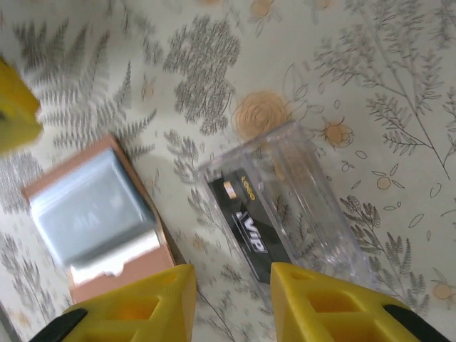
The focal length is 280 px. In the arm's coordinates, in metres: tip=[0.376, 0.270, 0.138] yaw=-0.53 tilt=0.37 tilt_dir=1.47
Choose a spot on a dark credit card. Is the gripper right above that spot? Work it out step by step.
Dark credit card: at (257, 238)
Where the gripper would land: (252, 213)
Error right in the picture ≈ 0.002 m
Error up in the picture ≈ -0.020 m
Picture right, in the arm's axes = (cos(yaw), sin(yaw)) = (cos(-0.53), sin(-0.53)) = (0.863, -0.506)
Picture up, in the arm's axes = (-sin(yaw), cos(yaw)) = (0.506, 0.863)
Move = error right × picture right + error up × picture up = 0.002 × (0.863, -0.506) + (-0.020) × (0.506, 0.863) = (-0.008, -0.018) m
New position = tip + move = (0.376, 0.270) + (-0.008, -0.018) = (0.368, 0.252) m
Length of the move = √((-0.008)² + (-0.018)²) = 0.01970 m
Lined up (within 0.02 m)? 0.01970 < 0.02, so yes
